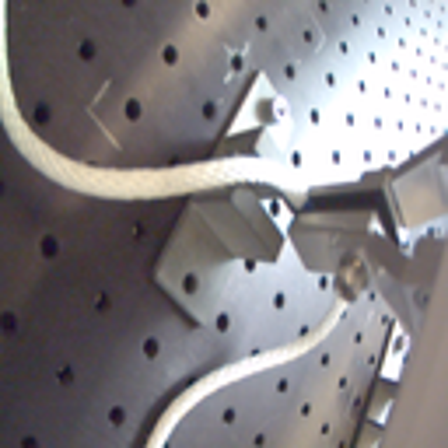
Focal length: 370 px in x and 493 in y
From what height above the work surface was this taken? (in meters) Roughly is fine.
It's 0.13 m up.
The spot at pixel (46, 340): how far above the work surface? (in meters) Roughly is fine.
Its height is 0.00 m.
